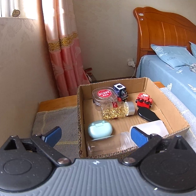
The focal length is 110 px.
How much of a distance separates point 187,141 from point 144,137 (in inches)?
10.53

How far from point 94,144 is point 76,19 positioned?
48.97 inches

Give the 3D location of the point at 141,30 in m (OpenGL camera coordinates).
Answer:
(0.491, 0.756, -1.032)

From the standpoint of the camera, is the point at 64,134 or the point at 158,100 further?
the point at 158,100

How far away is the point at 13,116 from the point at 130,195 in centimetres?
30.0

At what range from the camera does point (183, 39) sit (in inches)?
43.90

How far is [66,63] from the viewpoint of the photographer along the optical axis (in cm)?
61.4

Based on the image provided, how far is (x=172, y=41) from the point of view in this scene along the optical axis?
1119 mm

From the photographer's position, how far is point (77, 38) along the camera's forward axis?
35.49 inches

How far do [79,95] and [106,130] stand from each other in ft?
0.411

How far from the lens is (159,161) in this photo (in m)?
0.053

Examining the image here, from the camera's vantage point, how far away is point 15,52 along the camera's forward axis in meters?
0.258

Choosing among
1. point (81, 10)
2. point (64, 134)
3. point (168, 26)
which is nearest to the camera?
point (64, 134)

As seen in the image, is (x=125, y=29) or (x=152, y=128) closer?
(x=152, y=128)

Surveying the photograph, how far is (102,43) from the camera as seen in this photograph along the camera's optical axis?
3.973ft

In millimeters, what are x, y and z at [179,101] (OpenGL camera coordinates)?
(334, -10, -370)

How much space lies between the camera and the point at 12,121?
0.219m

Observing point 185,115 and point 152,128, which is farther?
point 185,115

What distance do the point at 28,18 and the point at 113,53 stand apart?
1119 mm

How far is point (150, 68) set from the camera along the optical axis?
3.430 feet

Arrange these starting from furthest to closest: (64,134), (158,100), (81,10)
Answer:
1. (81,10)
2. (158,100)
3. (64,134)

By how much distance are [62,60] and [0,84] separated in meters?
0.456

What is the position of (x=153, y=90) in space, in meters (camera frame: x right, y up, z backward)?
(0.189, 0.027, -0.346)
